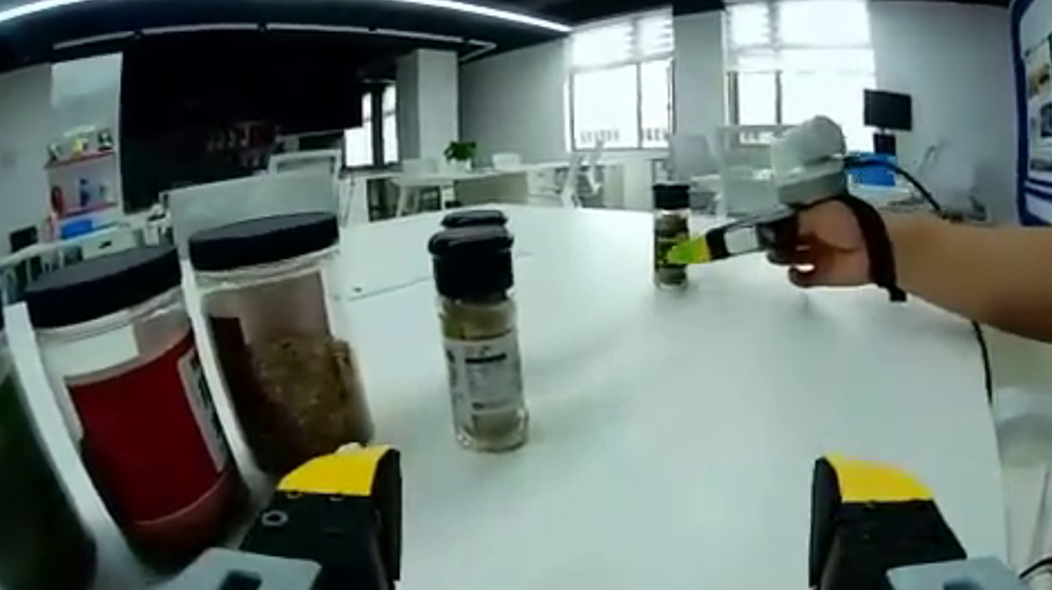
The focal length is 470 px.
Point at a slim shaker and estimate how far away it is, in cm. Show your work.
Location: (479, 340)
Opposite edges: (442, 342), (516, 336)
Size in pixels = √((516 - 442)² + (342 - 336)²) = 74 px
Actual size ≈ 3.4 cm
Distance = focal length × actual size / size in pixels = 470 × 3.4 / 74 = 21.6 cm
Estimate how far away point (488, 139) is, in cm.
654.8
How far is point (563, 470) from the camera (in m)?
0.202
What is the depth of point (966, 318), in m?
0.304
